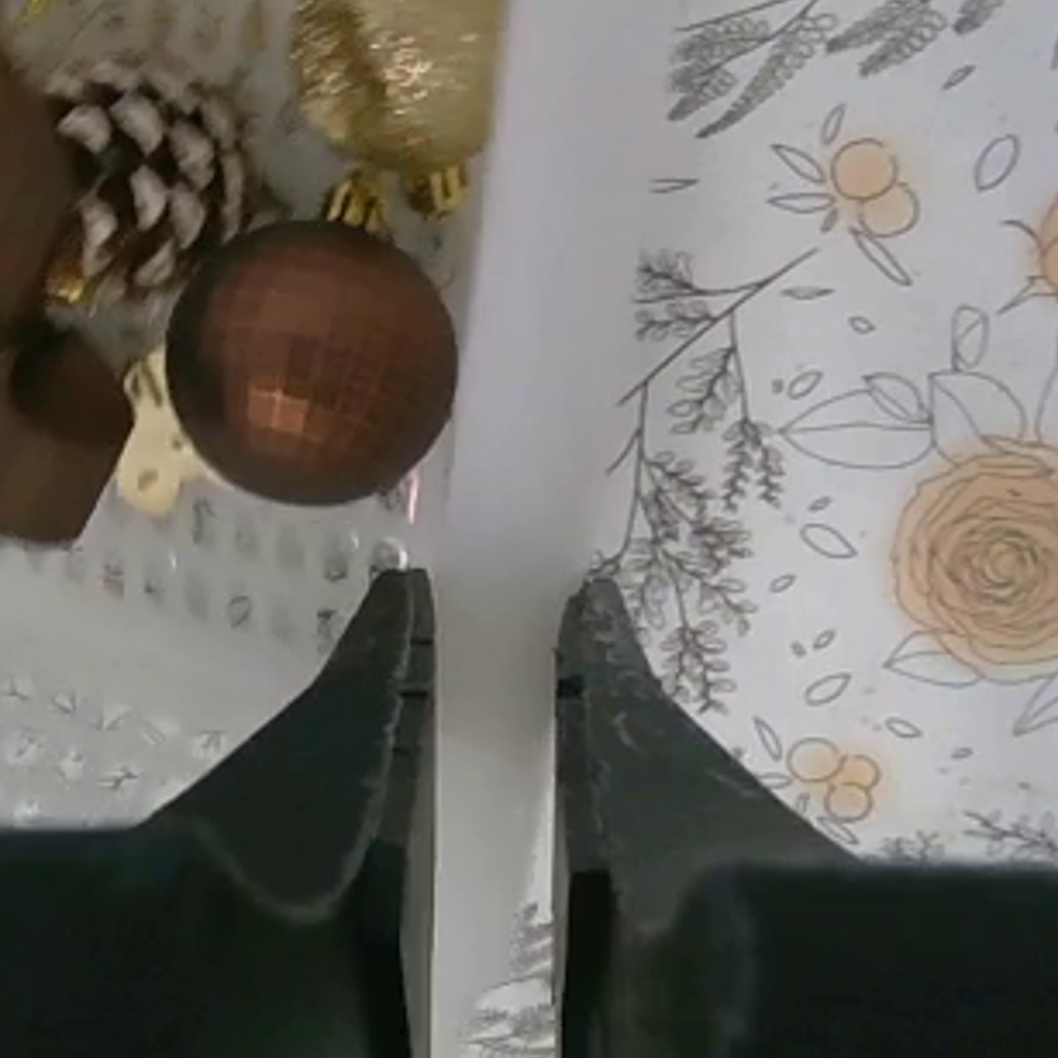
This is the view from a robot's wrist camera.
Reading the photo row by row from the bottom, which of the pinecone at (153, 136) or the brown ball at (315, 336) would you reach first? the brown ball
To move the pinecone at (153, 136) away from the middle of the image, do I slide it right or left? left
If the brown ball at (315, 336) tows the pinecone at (153, 136) behind it, which way is the pair heading in the image, left or right? right
Would the brown ball at (315, 336) be on the left or right hand side of a person looking over the camera's shoulder? left
Which is safer from a crop that removes the bottom part of the photo, the pinecone at (153, 136) or the brown ball at (315, 336)? the pinecone
